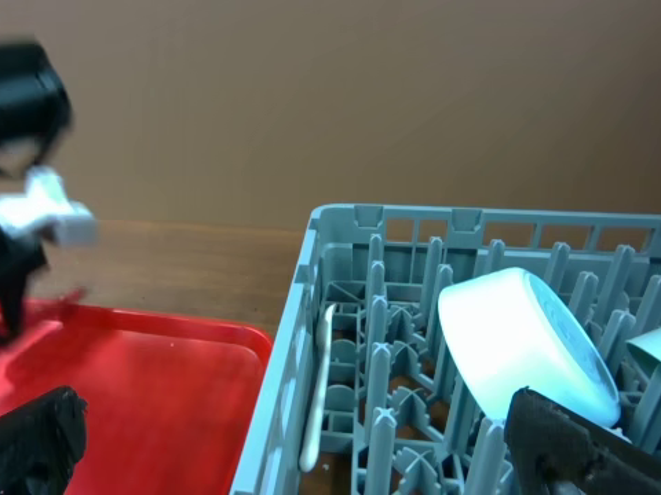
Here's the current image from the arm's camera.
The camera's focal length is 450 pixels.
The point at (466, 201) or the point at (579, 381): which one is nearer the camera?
the point at (579, 381)
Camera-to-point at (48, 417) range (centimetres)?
8 cm
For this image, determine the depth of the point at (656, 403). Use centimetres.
26 cm
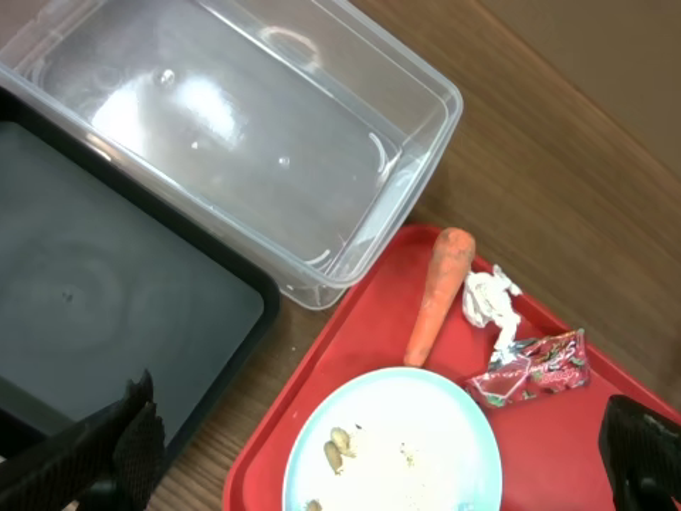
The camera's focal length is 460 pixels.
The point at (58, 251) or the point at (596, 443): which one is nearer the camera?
the point at (58, 251)
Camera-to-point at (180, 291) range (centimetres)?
37 cm
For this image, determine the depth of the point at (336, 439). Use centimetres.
37 cm
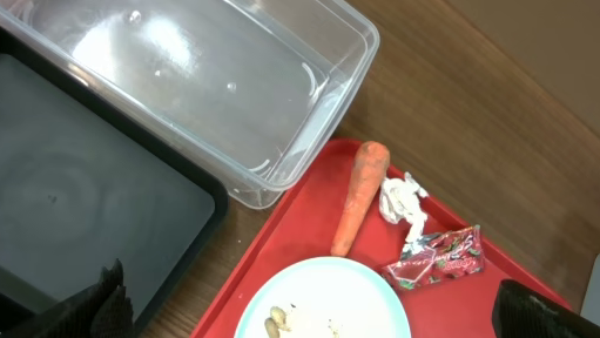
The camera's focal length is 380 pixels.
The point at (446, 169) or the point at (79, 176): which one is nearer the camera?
the point at (79, 176)
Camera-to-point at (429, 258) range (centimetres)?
42 cm
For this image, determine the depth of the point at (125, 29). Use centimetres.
39 cm
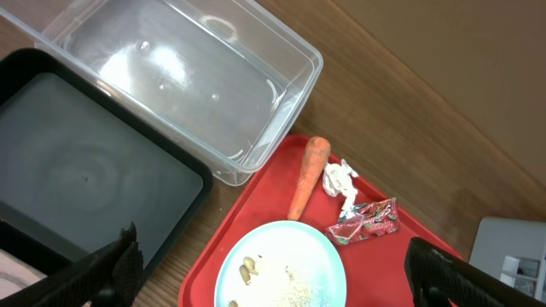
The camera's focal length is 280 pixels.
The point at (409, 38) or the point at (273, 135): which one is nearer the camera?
the point at (273, 135)
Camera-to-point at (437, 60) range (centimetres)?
50 cm
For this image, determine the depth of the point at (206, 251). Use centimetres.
35 cm
